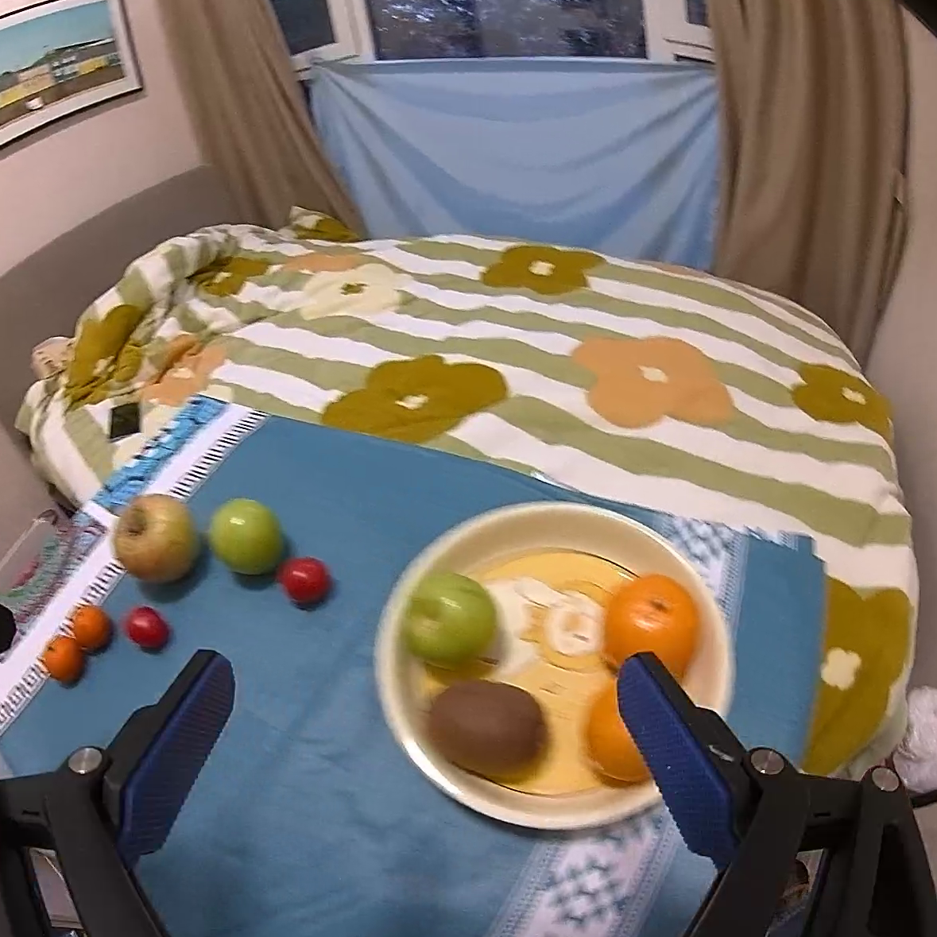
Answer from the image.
- Suppose a depth sensor's output is colored so far things are bright and near things are dark. Which of the yellow-red apple seen at [156, 536] or the brown kiwi shows up darker?
= the brown kiwi
- Suppose the brown kiwi were placed in the yellow-red apple seen at [156, 536]'s spot. Would it appear smaller in the camera image than it does now?
= yes
- In the camera's view, which way would the brown kiwi need to slide to line up with the yellow-red apple seen at [156, 536]: left or right?
= left
- If you cropped inward from the left edge of this photo, which would be cut off first, the brown kiwi or the yellow-red apple seen at [156, 536]?
= the yellow-red apple
- Scanning the photo from top to bottom, which of the brown kiwi or the yellow-red apple seen at [156, 536] would you reach first?
= the yellow-red apple
